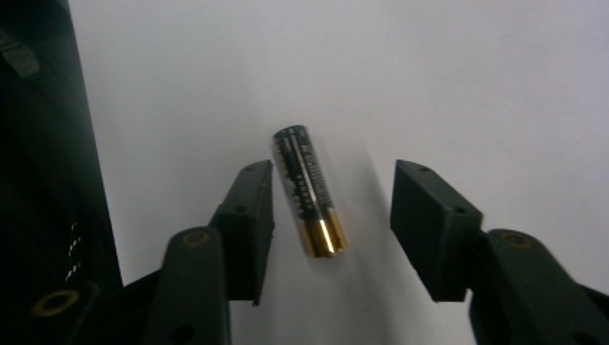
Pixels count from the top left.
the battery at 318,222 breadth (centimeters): 1.4
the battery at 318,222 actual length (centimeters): 4.9
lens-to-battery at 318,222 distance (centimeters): 11.1
